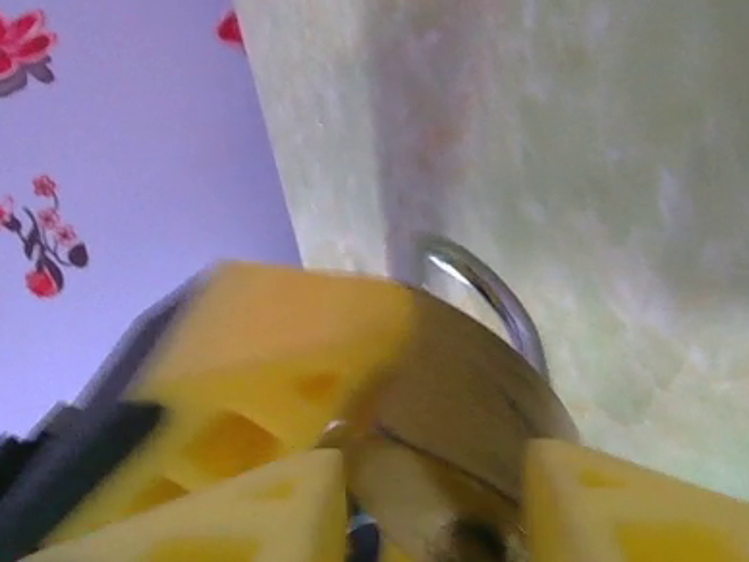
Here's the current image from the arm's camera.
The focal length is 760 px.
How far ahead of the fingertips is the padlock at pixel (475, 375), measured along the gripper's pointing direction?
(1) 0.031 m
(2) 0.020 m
(2) 0.020 m
